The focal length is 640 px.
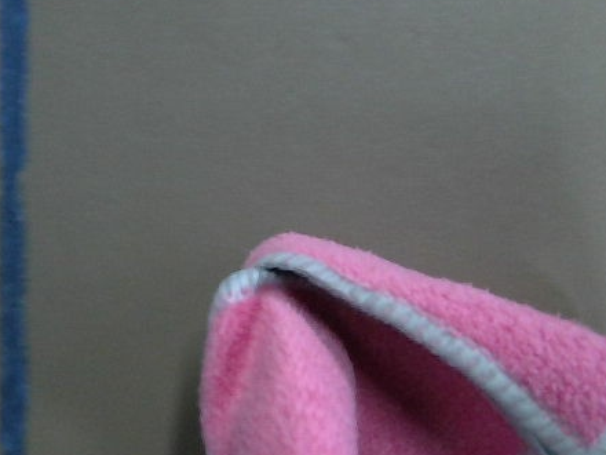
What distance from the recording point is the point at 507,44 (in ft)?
0.626

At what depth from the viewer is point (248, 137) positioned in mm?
191

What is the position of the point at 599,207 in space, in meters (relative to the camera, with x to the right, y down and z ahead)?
(0.086, -0.006, 0.192)

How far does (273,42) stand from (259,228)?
5.6 cm

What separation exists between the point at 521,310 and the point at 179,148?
0.345 ft

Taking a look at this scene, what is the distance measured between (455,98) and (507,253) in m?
0.048

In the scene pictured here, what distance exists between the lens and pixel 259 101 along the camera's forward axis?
19.1cm

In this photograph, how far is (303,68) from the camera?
0.190 m

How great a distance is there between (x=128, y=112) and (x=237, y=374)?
0.294ft

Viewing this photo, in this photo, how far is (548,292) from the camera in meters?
0.193

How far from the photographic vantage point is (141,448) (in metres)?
0.193

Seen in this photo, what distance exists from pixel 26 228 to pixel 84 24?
0.214ft

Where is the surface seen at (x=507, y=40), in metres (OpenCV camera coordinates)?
(0.060, -0.055, 0.191)

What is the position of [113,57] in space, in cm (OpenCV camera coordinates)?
(-5.8, -5.2, 19.0)

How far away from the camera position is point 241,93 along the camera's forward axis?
0.190m

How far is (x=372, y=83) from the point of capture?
0.191m

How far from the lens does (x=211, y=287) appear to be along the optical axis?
0.192 metres

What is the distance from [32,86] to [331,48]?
3.62 inches
